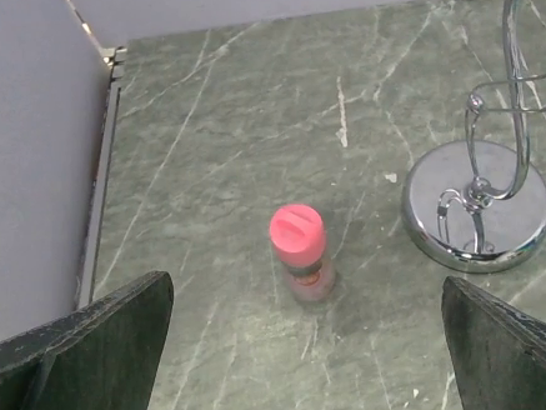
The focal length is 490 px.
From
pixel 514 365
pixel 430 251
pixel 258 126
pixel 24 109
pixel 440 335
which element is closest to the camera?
pixel 514 365

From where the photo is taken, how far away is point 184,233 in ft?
1.746

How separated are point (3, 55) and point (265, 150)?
27.3 centimetres

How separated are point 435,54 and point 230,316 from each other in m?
0.398

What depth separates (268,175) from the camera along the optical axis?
54.9 centimetres

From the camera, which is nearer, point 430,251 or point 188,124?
point 430,251

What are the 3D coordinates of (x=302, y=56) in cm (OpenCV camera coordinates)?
(3.9, -18.7, 62.7)

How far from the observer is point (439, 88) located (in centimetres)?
56.9

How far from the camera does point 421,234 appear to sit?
46.5 centimetres

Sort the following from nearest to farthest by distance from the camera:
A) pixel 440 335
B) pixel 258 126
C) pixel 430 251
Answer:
pixel 440 335 → pixel 430 251 → pixel 258 126

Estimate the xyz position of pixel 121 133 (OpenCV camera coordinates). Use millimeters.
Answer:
(-183, -87, 615)

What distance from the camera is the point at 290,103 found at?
59.4 centimetres

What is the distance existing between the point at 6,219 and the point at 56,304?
4.22 inches

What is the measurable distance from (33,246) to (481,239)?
1.424 feet

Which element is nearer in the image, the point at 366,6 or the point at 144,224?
the point at 144,224

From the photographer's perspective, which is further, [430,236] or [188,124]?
[188,124]

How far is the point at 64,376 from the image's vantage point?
0.089 meters

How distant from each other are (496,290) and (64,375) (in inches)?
17.16

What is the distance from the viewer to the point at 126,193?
57.0 cm

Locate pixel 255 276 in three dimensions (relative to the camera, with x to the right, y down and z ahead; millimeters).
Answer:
(-17, 72, 493)

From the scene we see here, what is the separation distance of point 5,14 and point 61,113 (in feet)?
0.375

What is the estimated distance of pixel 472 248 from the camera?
17.53 inches

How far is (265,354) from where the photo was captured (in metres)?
0.454
